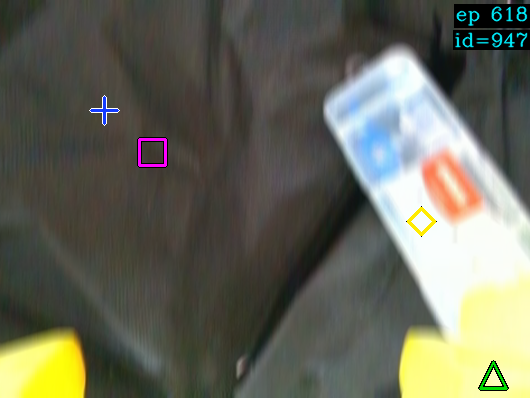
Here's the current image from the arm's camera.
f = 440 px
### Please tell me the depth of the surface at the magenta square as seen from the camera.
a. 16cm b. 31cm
a. 16cm

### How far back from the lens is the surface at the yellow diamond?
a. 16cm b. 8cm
a. 16cm

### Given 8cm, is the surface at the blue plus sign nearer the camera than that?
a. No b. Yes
a. No

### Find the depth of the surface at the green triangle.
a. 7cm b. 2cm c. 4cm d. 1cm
a. 7cm

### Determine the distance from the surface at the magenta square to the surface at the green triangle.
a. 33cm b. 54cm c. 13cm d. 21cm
c. 13cm

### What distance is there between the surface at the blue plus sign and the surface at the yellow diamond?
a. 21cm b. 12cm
b. 12cm

